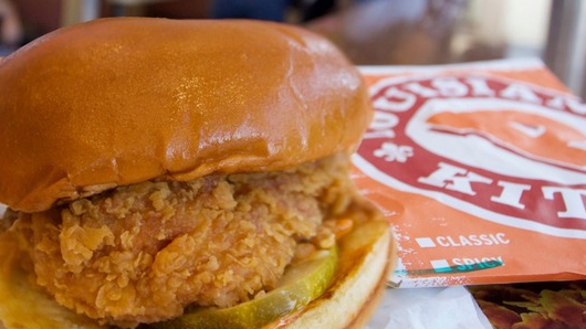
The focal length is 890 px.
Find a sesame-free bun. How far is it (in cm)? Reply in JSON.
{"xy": [157, 107], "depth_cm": 22.6}
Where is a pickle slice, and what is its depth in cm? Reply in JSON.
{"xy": [264, 305], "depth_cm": 23.1}
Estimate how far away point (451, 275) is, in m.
0.261
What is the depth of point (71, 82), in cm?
22.7
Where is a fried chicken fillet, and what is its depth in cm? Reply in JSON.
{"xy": [182, 241], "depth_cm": 23.3}
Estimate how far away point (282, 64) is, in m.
0.246
